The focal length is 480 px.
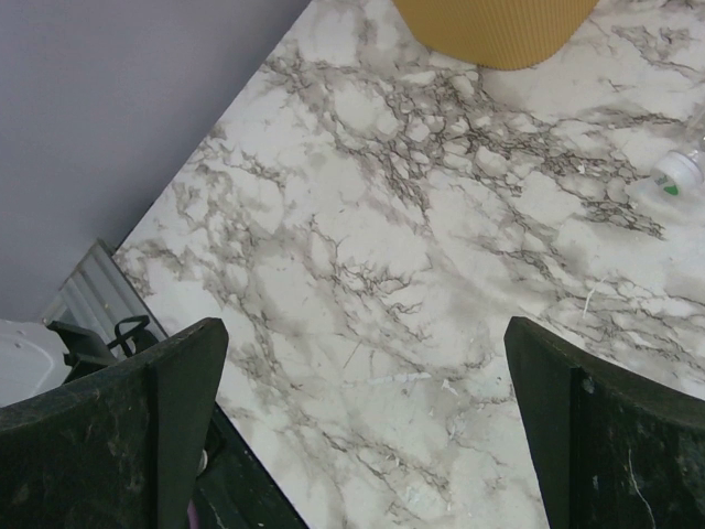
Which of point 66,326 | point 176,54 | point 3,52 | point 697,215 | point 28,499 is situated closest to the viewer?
point 28,499

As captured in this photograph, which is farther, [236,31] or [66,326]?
[236,31]

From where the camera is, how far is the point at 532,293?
0.395 meters

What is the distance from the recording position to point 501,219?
1.413 ft

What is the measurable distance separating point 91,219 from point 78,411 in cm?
69.5

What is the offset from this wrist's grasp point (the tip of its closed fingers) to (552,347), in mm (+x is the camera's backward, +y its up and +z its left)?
(40, 0, -44)

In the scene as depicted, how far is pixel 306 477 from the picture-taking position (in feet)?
1.438

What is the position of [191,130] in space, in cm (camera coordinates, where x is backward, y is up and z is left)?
(-70.7, 19.4, 23.2)

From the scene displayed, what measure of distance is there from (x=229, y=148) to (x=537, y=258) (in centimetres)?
43.1

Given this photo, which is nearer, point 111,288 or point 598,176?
point 598,176

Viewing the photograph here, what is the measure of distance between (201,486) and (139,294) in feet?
0.872

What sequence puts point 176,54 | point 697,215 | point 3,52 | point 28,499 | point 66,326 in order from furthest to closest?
point 176,54, point 3,52, point 66,326, point 697,215, point 28,499

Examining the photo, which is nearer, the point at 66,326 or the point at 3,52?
the point at 66,326

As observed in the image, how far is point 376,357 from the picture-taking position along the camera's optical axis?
17.52 inches

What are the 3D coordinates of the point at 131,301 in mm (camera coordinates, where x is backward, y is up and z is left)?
(-636, -48, 285)

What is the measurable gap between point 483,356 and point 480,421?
0.174ft

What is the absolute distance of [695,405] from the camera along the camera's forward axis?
76 mm

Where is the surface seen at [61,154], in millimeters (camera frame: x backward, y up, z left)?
(-622, 138, 365)

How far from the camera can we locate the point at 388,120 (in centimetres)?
53.3

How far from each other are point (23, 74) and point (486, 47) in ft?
1.662

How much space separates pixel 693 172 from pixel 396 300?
26.2 centimetres

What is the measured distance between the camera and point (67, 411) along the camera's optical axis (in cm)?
8.1

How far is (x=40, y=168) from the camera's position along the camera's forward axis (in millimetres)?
615

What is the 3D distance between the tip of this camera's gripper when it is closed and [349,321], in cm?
32.5

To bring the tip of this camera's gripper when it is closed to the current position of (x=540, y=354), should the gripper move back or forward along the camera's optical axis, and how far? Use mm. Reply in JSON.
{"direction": "back", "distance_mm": 33}

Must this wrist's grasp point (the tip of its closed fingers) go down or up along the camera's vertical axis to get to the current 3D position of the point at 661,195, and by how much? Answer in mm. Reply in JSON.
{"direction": "up", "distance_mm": 75}

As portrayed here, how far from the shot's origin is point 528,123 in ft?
1.473
